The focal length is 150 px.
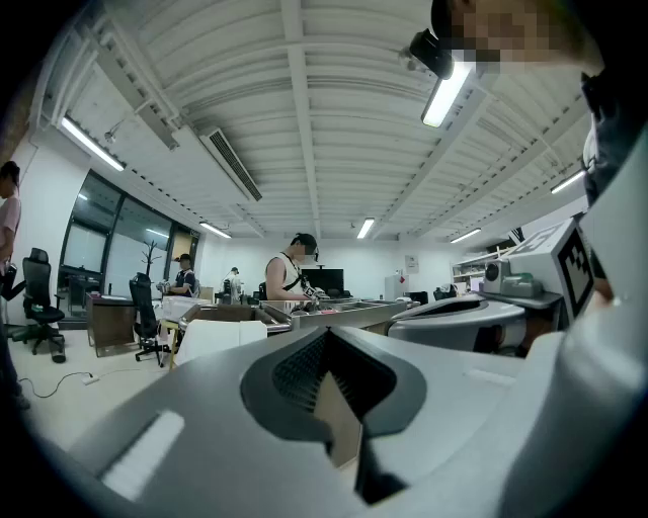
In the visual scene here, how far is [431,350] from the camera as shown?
0.203 feet

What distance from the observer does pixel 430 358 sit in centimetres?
5.6

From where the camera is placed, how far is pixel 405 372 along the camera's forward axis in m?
0.053

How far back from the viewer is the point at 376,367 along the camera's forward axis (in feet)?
0.210

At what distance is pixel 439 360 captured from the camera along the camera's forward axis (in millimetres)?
53
